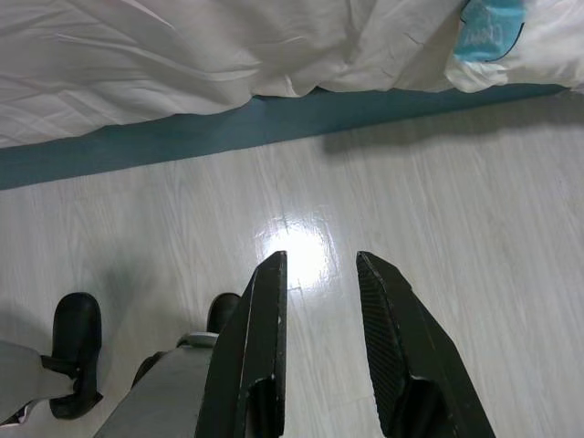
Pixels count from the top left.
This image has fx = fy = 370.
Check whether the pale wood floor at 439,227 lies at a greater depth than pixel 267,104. Yep.
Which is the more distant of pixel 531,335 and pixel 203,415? Pixel 531,335 is deeper.
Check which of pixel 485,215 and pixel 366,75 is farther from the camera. Looks like pixel 485,215.
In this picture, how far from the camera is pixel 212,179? Somewhere near 662 millimeters.
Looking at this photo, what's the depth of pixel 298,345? I'd say 644 millimeters.
